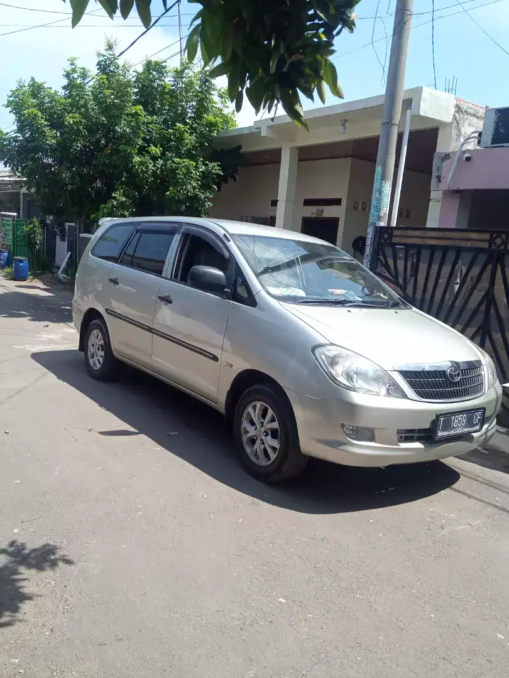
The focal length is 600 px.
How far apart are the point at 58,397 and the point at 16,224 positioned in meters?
16.5

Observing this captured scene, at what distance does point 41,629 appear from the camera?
2.70 meters

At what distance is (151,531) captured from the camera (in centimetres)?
362

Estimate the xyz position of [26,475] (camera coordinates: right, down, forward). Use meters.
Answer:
(-1.63, 0.98, 4.29)

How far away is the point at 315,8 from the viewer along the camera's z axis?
254cm

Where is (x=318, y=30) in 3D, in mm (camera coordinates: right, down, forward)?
(280, -1357, 2641)

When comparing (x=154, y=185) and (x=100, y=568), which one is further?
(x=154, y=185)

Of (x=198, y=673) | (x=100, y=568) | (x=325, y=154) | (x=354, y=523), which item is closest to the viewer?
(x=198, y=673)

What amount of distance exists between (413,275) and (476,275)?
3.07 ft

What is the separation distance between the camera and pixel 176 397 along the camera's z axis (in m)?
6.54

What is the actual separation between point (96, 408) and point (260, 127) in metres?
8.43

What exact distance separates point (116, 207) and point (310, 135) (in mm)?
4166

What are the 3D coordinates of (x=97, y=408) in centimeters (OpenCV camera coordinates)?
(-153, 68, 585)

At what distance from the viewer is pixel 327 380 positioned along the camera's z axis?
397cm

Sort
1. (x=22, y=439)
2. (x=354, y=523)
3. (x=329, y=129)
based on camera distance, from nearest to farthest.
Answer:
(x=354, y=523), (x=22, y=439), (x=329, y=129)

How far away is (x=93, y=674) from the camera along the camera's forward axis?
2.45 meters

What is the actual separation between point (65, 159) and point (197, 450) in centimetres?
951

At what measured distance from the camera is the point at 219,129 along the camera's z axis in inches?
525

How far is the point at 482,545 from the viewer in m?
3.82

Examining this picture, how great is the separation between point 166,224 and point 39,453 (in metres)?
2.56

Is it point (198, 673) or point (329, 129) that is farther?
point (329, 129)

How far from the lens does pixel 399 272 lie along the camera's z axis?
7.71 meters

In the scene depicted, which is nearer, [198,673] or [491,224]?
[198,673]
